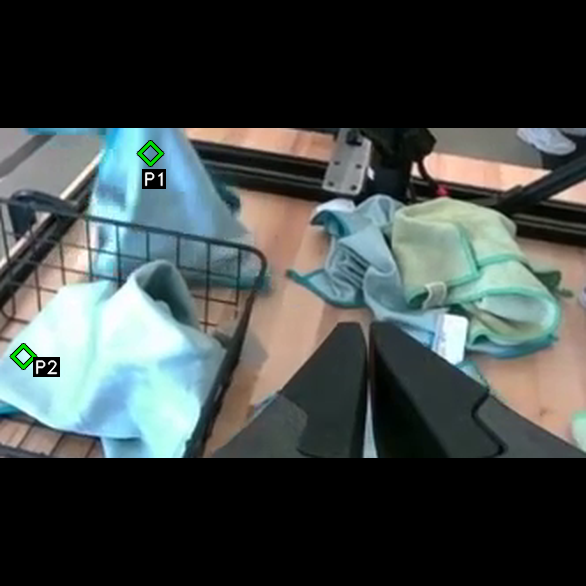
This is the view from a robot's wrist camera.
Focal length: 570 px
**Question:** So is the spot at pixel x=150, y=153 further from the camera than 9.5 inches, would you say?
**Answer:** Yep

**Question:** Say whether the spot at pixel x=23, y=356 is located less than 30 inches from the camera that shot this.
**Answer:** Yep

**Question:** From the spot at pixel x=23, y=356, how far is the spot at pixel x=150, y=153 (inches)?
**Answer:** 8.1

